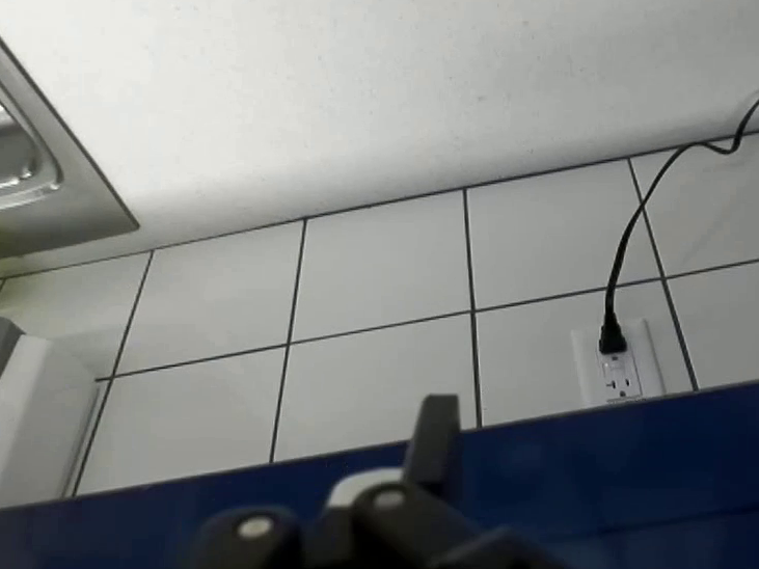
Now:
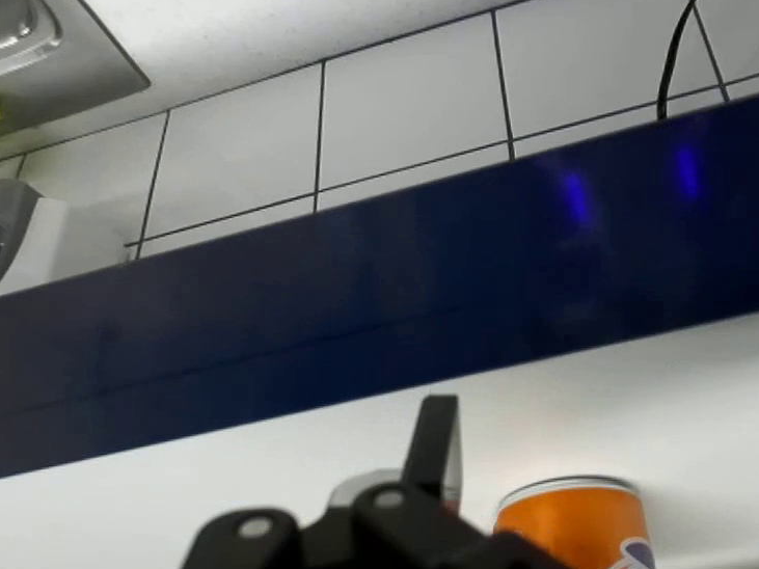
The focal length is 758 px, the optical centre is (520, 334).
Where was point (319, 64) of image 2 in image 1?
[301, 222]
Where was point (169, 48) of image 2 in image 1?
[163, 198]
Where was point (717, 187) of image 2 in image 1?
[644, 475]
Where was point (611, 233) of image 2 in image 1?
[561, 505]
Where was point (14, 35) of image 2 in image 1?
[15, 177]
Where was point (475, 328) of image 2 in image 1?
out of view
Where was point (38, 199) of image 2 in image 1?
[21, 337]
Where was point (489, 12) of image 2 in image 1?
[461, 190]
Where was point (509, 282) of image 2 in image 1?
hidden
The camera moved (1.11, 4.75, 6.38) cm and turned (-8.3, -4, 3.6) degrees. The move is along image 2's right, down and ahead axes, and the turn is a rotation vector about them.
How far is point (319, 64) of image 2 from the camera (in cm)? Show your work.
Match in image 1: (301, 222)
Lens distortion: small
Corrected for the turn = (301, 222) rotated by (8.3, 4, -3.6) degrees = (341, 122)
Shift in y = 122 - 64 = 58 px
Pixels from centre = 122 - 334 = -212 px
Depth = (focal length * move down - pixels from centre * move ahead) / shift = (758 * 4.75 - (-212) * 6.38) / 58 = (3600.5 - (-1352.56)) / 58 = 4953.06 / 58 = 85.4 cm
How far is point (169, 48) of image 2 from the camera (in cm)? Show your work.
Match in image 1: (163, 198)
Lens distortion: small
Corrected for the turn = (163, 198) rotated by (8.3, 4, -3.6) degrees = (203, 108)
Shift in y = 108 - 48 = 60 px
Pixels from centre = 108 - 334 = -226 px
Depth = (focal length * move down - pixels from centre * move ahead) / shift = (758 * 4.75 - (-226) * 6.38) / 60 = (3600.5 - (-1441.88)) / 60 = 5042.38 / 60 = 84.0 cm
